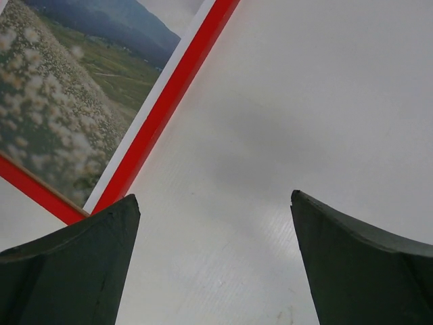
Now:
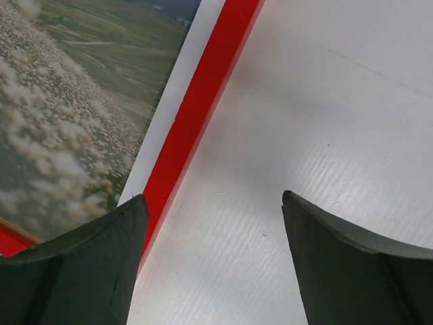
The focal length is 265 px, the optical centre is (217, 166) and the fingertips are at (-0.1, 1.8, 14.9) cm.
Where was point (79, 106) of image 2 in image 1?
[94, 107]
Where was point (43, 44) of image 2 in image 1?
[81, 73]
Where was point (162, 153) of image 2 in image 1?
[137, 136]
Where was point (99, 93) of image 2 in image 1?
[107, 101]
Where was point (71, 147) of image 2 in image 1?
[85, 131]
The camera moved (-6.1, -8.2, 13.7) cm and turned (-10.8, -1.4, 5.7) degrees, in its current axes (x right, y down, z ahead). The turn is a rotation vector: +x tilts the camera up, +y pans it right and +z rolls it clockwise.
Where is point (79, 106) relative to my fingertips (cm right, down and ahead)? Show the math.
In image 1: (94, 107)
Lens distortion: small
Without the rotation = (94, 107) rotated by (10.8, 1.4, -5.7) degrees = (87, 66)
Parallax in y = 66 − 106 = -40 px
Pixels from centre = 66 − 166 = -100 px
Depth = (focal length × move down − pixels from centre × move ahead) ÷ parallax = (265 × (-8.2) − (-100) × 13.7) ÷ (-40) = (-2173 − (-1370)) ÷ (-40) = -803 ÷ (-40) = 20.1 cm
Right of the camera = (x − centre x) × depth ÷ focal length = (79 − 217) × 20.1 ÷ 265 = -10.5 cm
Down from the camera = (y − centre y) × depth ÷ focal length = (106 − 166) × 20.1 ÷ 265 = -4.6 cm
From the fingertips = (right, down, depth) − fingertips = (-10.5, -4.6, 20.1) − (-0.1, 1.8, 14.9) = (-10.4, -6.4, 5.2) cm
Is that point where the fingertips would close? no
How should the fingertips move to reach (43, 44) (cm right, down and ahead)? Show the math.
In image 1: (81, 73)
Lens distortion: small
Without the rotation = (81, 73) rotated by (10.8, 1.4, -5.7) degrees = (66, 29)
Parallax in x = 66 − 43 = 23 px
Pixels from centre = 66 − 217 = -151 px
Depth = (focal length × move right − pixels from centre × move ahead) ÷ parallax = (265 × (-6.1) − (-151) × 13.7) ÷ 23 = (-1616.5 − (-2068.7)) ÷ 23 = 452.2 ÷ 23 = 19.7 cm
Right of the camera ≈ -13.1 cm
Down from the camera ≈ -9.1 cm
From the fingertips = (right, down, depth) − fingertips = (-13.1, -9.1, 19.7) − (-0.1, 1.8, 14.9) = (-13.0, -10.9, 4.8) cm
Is that point where the fingertips would close? no
